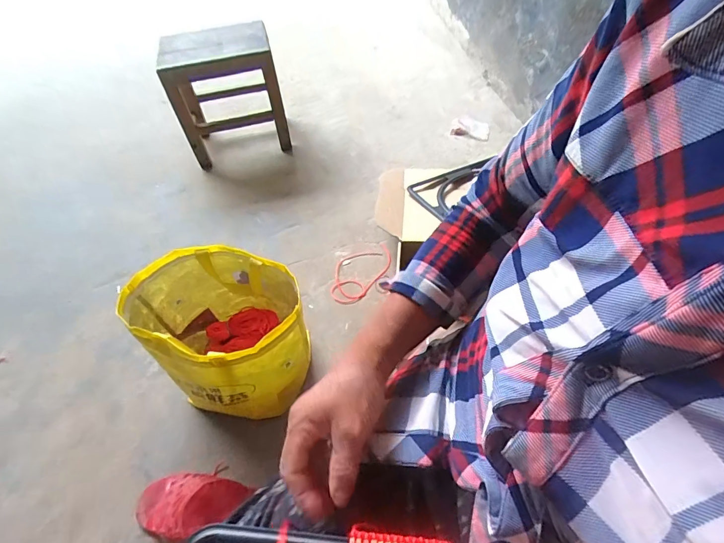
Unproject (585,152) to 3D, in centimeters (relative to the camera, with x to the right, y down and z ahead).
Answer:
(13.5, -7.2, 24.1)

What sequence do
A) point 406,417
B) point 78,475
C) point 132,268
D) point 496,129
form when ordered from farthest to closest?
point 496,129 → point 132,268 → point 78,475 → point 406,417

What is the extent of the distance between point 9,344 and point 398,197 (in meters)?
0.917

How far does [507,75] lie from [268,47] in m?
0.688

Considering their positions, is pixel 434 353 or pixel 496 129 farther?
pixel 496 129

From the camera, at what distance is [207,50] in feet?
3.218

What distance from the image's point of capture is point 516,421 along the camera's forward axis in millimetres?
262

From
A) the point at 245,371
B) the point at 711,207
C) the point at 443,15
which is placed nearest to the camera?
the point at 711,207

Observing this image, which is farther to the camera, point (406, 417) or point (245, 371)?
point (245, 371)

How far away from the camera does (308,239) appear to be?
0.989 metres

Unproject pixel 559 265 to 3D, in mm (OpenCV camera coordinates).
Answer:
(128, -4, 257)

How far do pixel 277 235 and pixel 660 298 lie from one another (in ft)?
2.923

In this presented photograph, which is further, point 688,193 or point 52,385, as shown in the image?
point 52,385

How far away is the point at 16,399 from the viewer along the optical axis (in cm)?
78.3

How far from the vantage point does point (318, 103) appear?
129.5 cm

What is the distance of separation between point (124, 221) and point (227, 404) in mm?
645

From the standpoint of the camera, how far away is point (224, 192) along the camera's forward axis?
1080mm

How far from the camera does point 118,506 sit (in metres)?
0.678

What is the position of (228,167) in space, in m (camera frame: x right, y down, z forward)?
(-0.399, -0.311, 1.185)

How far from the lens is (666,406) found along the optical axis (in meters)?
0.194

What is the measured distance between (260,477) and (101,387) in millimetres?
389

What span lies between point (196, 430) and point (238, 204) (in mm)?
570

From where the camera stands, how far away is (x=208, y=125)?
3.549ft
